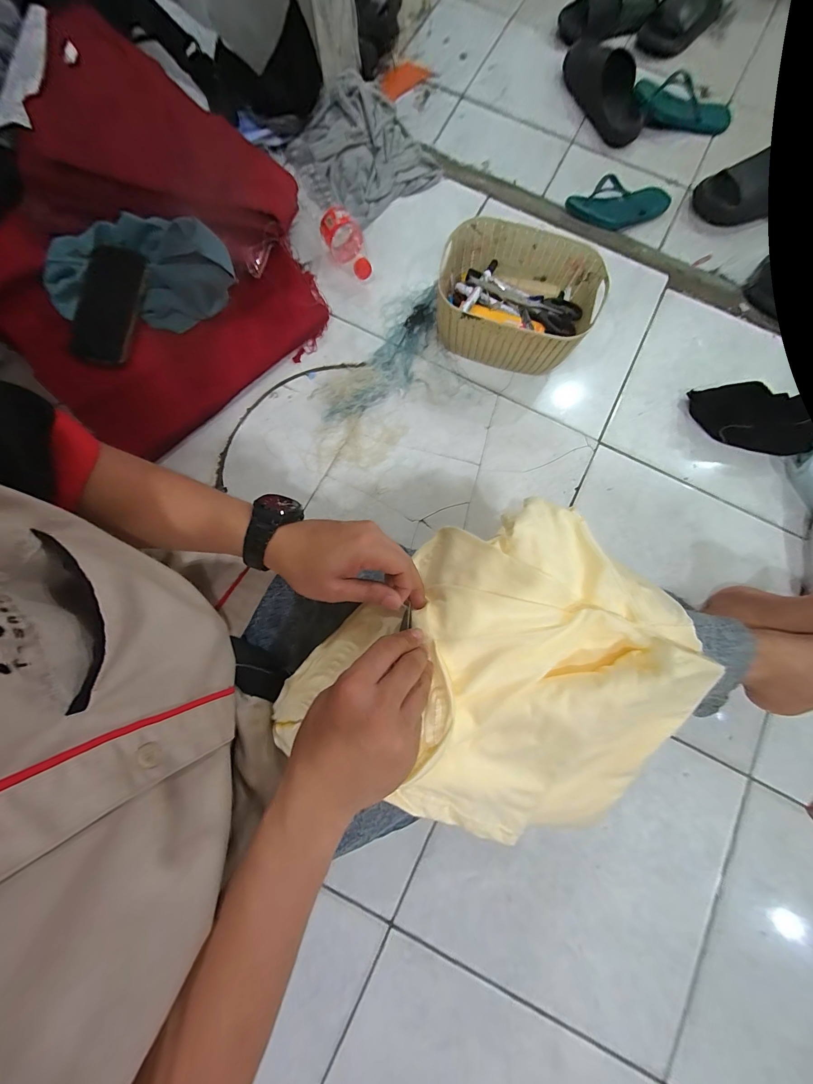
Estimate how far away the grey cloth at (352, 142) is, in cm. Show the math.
Opposite edges: (339, 78), (423, 191)
Physical size across the view: about 27.6 cm
Apparent size = sqrt((423 - 339)^2 + (191 - 78)^2) = 141 px
Focal length: about 340 px
Depth = focal length * physical size / apparent size = 340 * 27.6 / 141 = 66.6 cm
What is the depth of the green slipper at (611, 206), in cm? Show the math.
Opposite edges: (570, 196), (654, 220)
Physical size across the view: about 18.9 cm
Apparent size = sqrt((654 - 570)^2 + (220 - 196)^2) = 87 px
Depth = focal length * physical size / apparent size = 340 * 18.9 / 87 = 73.9 cm
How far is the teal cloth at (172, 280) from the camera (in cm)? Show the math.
Opposite edges: (43, 267), (236, 280)
Physical size across the view: about 27.1 cm
Apparent size = sqrt((236 - 43)^2 + (280 - 267)^2) = 193 px
Depth = focal length * physical size / apparent size = 340 * 27.1 / 193 = 47.7 cm
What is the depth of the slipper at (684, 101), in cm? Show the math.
Opposite edges: (636, 96), (730, 110)
Physical size across the view: about 22.2 cm
Apparent size = sqrt((730 - 636)^2 + (110 - 96)^2) = 95 px
Depth = focal length * physical size / apparent size = 340 * 22.2 / 95 = 79.5 cm
